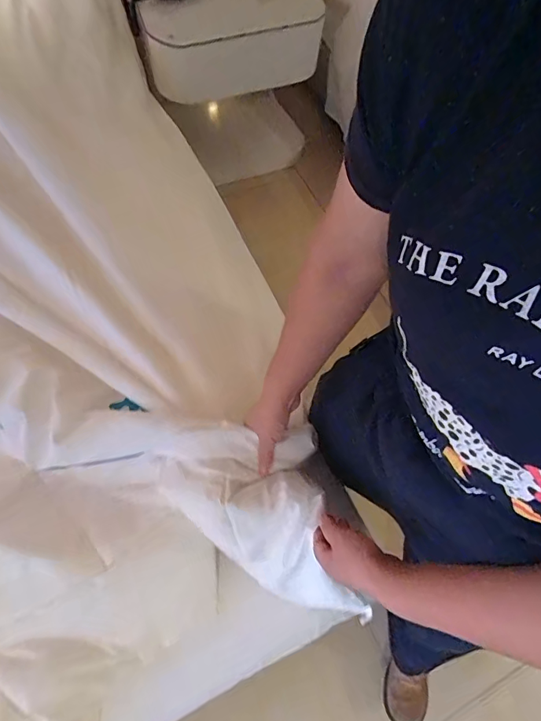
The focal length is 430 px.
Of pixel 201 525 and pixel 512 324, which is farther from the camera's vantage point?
pixel 201 525

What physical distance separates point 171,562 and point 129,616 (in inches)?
3.47

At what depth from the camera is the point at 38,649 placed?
58.1 cm

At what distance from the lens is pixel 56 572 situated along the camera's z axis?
59.0 centimetres

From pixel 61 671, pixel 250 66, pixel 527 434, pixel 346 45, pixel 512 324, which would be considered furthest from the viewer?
pixel 346 45

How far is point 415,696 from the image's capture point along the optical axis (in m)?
0.946

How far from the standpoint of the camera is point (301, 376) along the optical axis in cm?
55.0

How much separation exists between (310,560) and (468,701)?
0.772m

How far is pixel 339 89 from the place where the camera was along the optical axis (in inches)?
58.47

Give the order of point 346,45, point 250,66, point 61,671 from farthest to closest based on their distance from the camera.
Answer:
point 346,45, point 250,66, point 61,671

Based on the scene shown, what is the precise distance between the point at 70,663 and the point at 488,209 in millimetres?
718

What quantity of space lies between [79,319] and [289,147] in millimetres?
1147

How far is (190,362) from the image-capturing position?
3.173ft

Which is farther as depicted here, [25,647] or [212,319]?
[212,319]

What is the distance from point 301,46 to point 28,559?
1427 millimetres

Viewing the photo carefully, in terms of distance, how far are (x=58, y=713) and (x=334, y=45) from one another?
1.750m

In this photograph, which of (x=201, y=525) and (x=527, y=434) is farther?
(x=201, y=525)

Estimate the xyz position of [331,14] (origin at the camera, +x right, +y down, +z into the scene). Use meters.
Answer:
(0.189, -1.070, 1.309)

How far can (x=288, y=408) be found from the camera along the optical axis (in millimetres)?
584

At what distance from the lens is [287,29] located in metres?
1.191

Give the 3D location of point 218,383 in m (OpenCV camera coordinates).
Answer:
(-0.121, 0.054, 0.992)

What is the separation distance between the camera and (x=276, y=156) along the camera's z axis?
5.150 ft

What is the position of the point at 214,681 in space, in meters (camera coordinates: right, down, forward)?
(-0.084, 0.478, 0.645)
